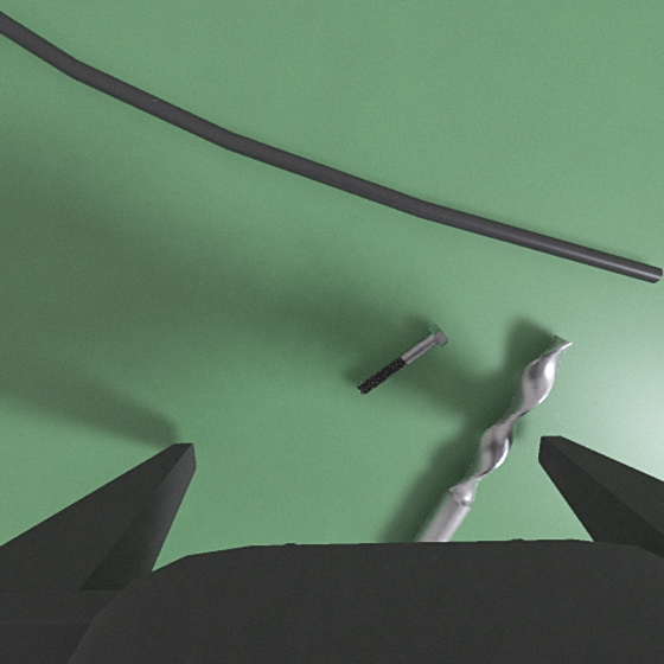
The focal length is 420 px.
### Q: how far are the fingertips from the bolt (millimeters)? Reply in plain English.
Roughly 32 mm.

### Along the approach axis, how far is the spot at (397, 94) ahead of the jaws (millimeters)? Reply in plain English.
Still 8 mm.

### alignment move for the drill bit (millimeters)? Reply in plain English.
Slide 39 mm right and 2 mm up.

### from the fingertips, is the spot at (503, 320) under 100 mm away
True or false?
True

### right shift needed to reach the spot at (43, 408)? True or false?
False

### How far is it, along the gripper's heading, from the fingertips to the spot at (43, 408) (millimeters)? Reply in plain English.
6 mm or so.

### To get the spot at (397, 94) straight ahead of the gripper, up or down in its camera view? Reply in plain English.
Needs to go up.

